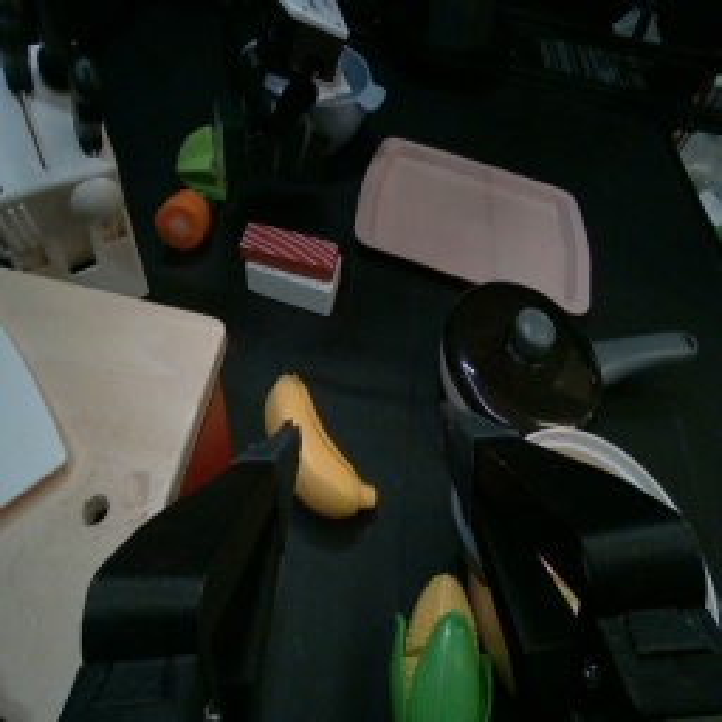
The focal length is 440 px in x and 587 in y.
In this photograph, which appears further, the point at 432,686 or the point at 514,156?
the point at 514,156

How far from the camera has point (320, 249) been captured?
1.222 ft

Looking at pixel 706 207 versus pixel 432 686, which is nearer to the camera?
pixel 432 686

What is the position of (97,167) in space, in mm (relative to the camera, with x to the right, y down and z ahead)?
(-170, -95, 281)

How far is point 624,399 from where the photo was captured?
37.7 centimetres

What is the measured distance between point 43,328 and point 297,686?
0.19m

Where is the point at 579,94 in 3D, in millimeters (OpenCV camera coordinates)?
(323, -301, 651)

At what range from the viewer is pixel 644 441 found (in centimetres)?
35.7

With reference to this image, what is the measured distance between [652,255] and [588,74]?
0.31 m

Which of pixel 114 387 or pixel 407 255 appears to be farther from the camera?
pixel 407 255

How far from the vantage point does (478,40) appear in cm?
61.5

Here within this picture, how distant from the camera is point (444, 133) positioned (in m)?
0.56

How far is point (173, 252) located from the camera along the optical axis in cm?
40.2

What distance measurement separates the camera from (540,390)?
11.84 inches

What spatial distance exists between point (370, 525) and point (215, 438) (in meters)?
0.12

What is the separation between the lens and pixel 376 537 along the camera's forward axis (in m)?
0.29

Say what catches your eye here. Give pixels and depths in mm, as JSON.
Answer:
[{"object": "pink plate", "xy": [478, 221], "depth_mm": 476}, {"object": "lidded grey pan", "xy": [537, 359], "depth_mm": 307}, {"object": "striped red block", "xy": [291, 263], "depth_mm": 367}, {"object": "banana", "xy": [322, 447], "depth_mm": 282}]
